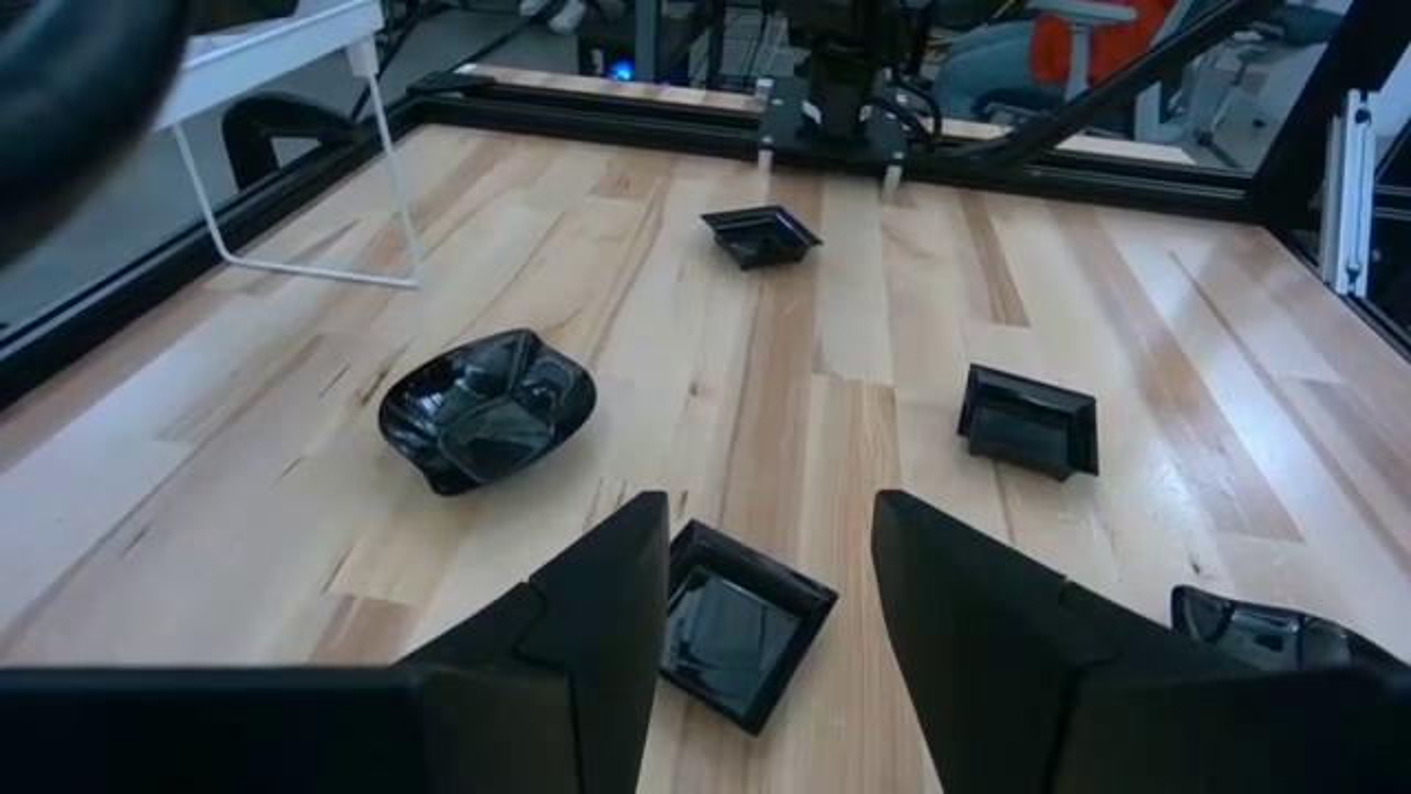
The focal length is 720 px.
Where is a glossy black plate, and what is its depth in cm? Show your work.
Location: (492, 404)
Opposite edges: (401, 451), (577, 364)
Apparent span = sqrt((577 - 401)^2 + (451 - 364)^2) = 196 px
Actual span ≈ 8.3 cm
Depth = focal length * actual span / apparent span = 720 * 8.3 / 196 = 30.5 cm
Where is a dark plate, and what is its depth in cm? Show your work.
Location: (746, 614)
Opposite edges: (685, 690), (763, 557)
Apparent span = sqrt((763 - 685)^2 + (690 - 557)^2) = 154 px
Actual span ≈ 5.5 cm
Depth = focal length * actual span / apparent span = 720 * 5.5 / 154 = 25.7 cm
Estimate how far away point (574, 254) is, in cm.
46.9
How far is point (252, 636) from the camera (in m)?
0.244
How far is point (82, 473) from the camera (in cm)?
29.5
